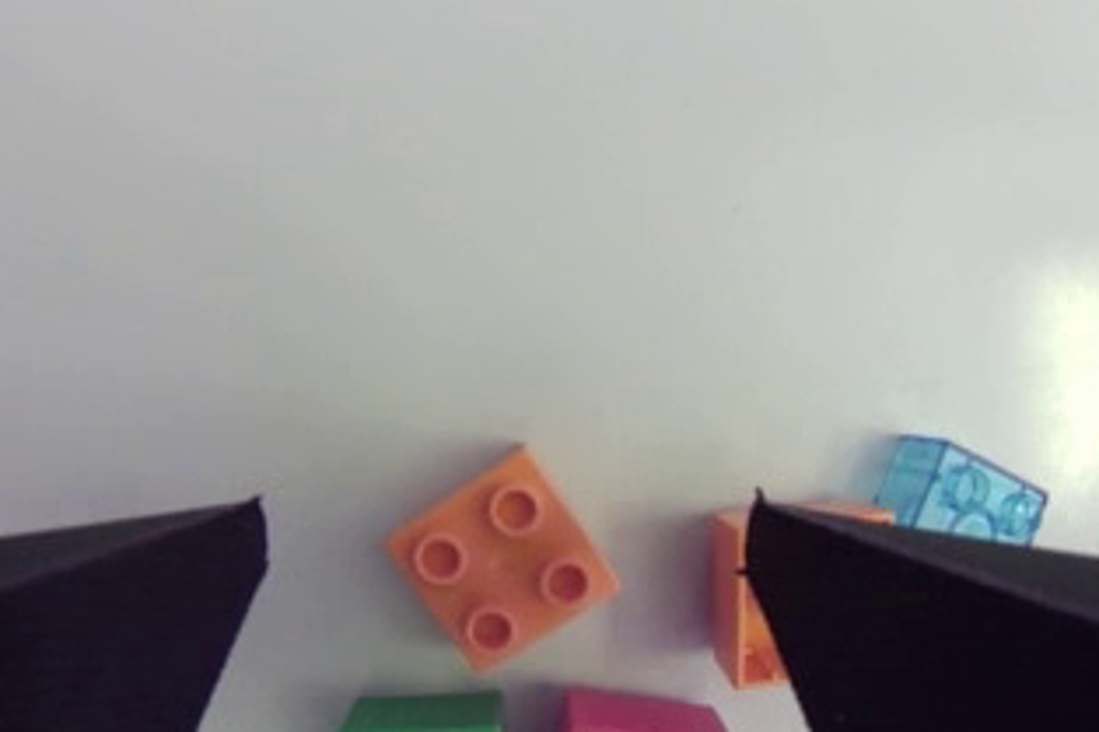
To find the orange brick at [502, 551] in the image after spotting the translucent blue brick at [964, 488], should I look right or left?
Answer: Left
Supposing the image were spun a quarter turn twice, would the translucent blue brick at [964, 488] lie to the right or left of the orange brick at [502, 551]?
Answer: Left
